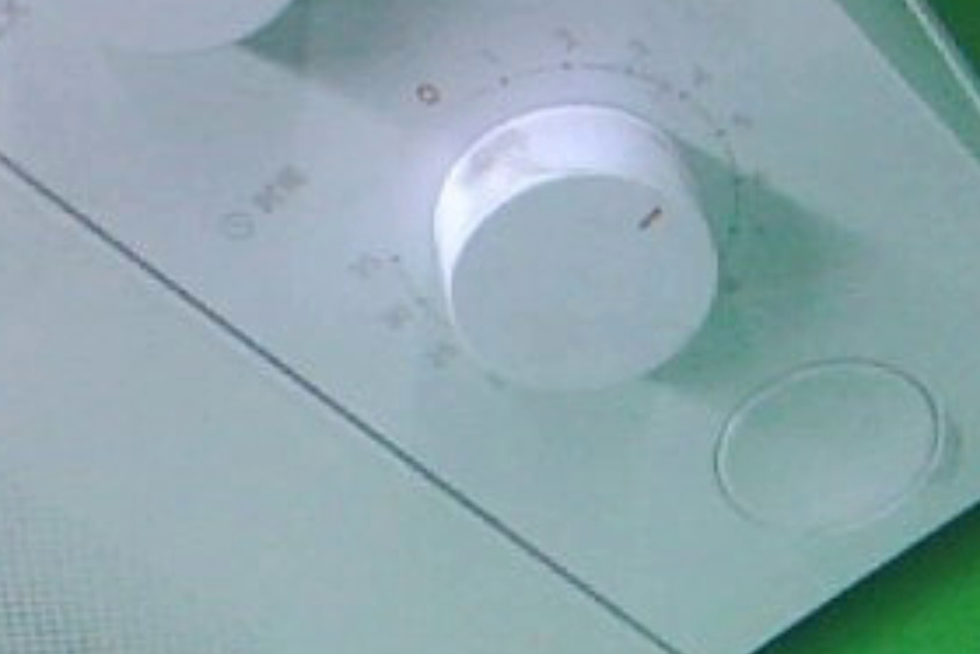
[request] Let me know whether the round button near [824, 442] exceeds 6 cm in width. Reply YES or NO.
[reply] NO
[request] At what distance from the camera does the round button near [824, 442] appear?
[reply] 11 in.
